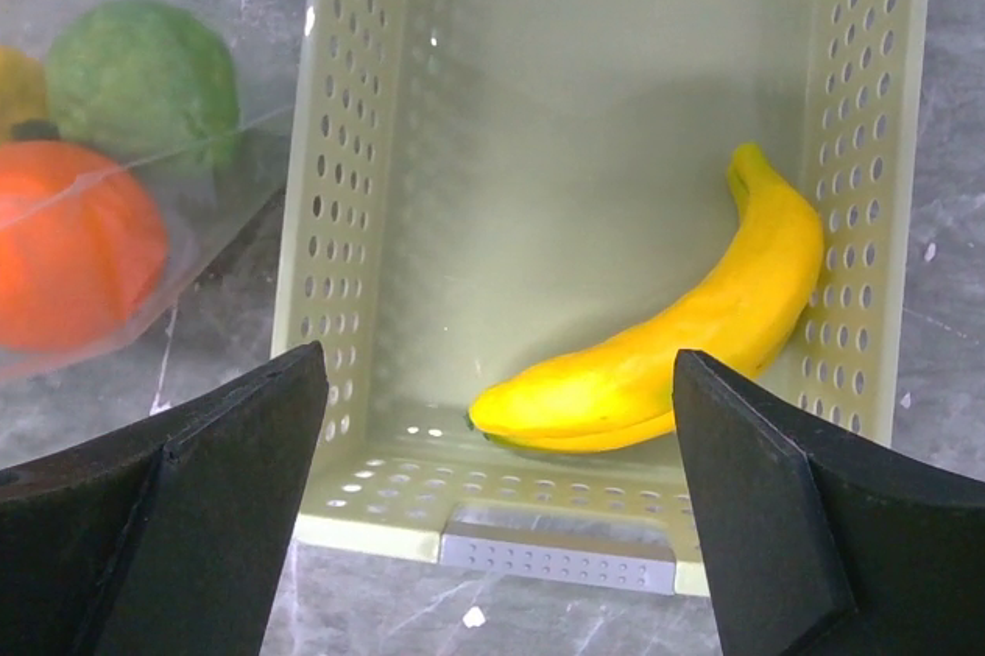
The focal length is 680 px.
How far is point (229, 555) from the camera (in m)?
0.101
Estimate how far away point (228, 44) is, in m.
0.324
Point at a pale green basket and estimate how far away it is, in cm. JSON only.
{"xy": [555, 52], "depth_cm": 31.3}
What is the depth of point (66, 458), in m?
0.087
